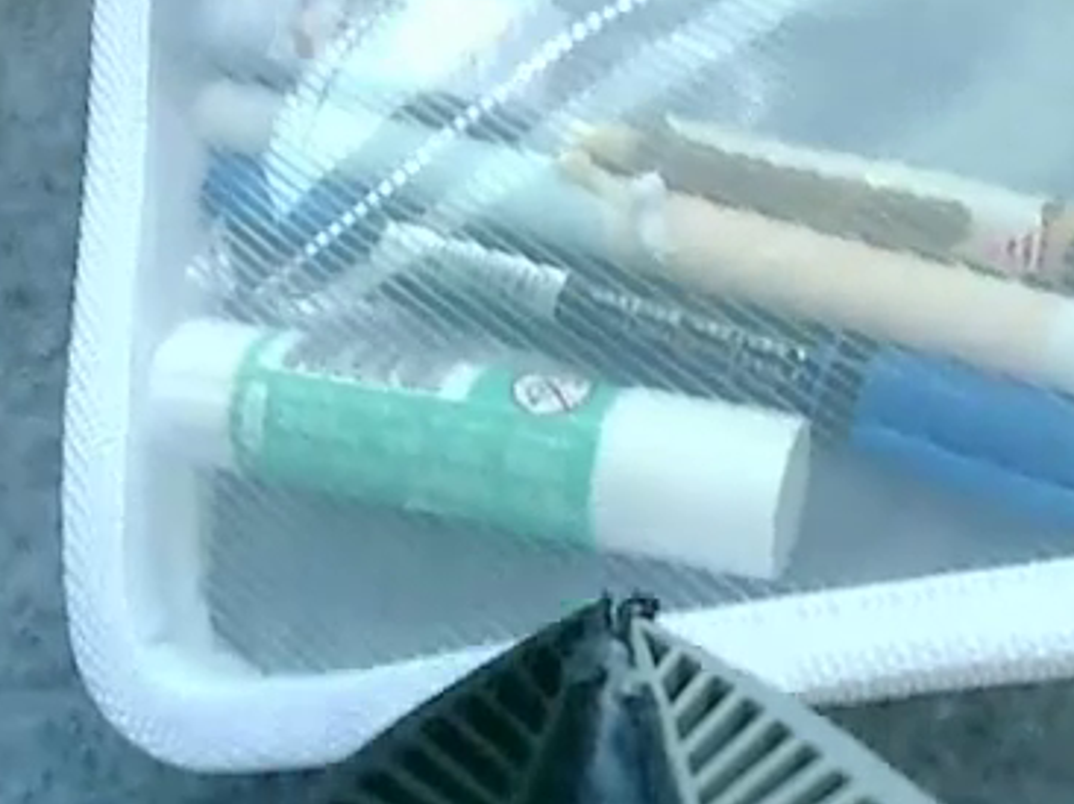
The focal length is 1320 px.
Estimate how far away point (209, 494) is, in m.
0.181
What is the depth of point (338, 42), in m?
0.208
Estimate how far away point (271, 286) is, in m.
0.196
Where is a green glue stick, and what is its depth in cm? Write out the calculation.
Position in the image: (559, 456)
Opposite edges: (153, 377), (801, 502)
Size in the image = sqrt((801 - 153)**2 + (502 - 377)**2) = 660 px
Real size ~ 8.7 cm
Depth = focal length * real size / size in the image = 1320 * 8.7 / 660 = 17.4 cm
